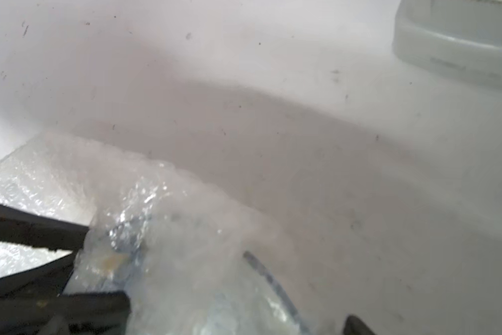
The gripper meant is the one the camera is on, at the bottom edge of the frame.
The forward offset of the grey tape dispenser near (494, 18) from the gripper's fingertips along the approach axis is 0.04 metres.
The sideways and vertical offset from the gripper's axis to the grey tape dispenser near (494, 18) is 0.08 metres to the right and 0.08 metres up.
